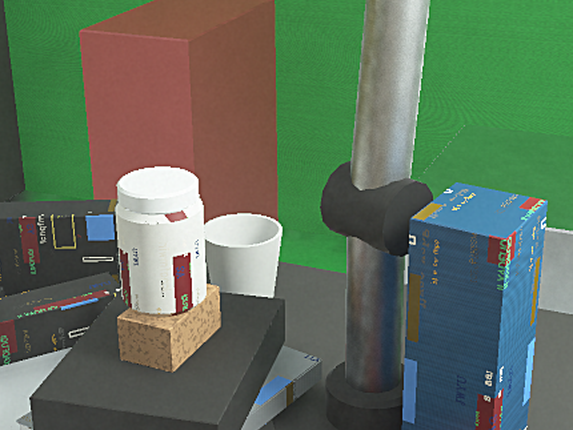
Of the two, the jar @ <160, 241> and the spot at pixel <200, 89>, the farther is the spot at pixel <200, 89>.
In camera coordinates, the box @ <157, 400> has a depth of 73.8 cm.
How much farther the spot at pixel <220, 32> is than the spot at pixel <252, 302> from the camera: 151.7 cm.
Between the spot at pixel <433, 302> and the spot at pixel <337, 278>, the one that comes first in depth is the spot at pixel <433, 302>.
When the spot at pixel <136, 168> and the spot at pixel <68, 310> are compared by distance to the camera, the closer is the spot at pixel <68, 310>.
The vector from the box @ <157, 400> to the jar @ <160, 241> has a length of 11.0 cm.
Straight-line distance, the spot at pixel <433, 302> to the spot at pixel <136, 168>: 178.4 cm.
